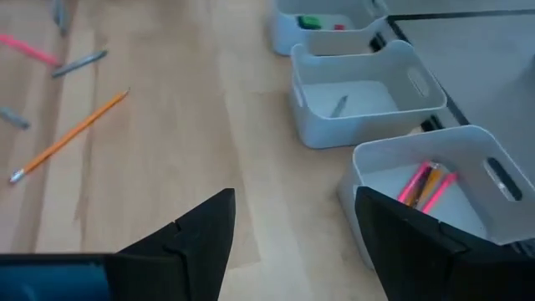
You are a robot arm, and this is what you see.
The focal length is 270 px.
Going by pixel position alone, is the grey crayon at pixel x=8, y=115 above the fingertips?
Yes.
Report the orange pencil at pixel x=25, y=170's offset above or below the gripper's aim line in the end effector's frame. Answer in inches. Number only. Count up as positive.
-3.2
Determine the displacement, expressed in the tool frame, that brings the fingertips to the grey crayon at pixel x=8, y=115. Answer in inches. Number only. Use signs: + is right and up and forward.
-14.2, -1.0, 10.2
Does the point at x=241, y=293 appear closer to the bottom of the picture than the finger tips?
Yes.
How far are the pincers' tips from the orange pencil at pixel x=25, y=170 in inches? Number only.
14.8
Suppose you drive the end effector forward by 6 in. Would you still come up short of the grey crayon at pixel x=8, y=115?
Yes.
